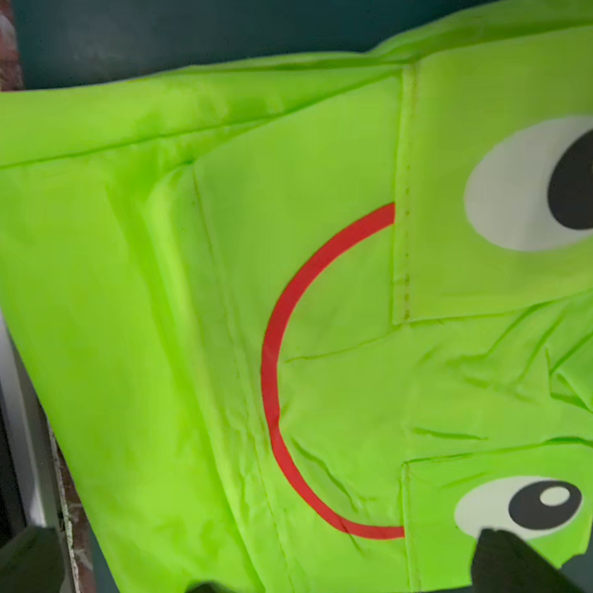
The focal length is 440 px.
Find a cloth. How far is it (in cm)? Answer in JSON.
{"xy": [321, 262], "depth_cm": 14.1}
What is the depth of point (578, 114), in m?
0.123
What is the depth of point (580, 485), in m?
0.183
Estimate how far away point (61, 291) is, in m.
0.146
